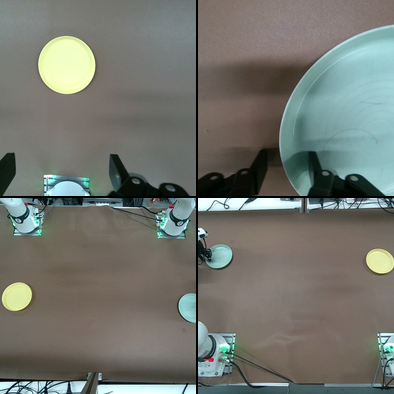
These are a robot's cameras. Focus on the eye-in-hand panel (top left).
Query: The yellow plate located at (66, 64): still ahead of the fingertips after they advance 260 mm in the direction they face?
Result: Yes
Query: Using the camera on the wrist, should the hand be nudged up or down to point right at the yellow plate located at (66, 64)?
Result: Up
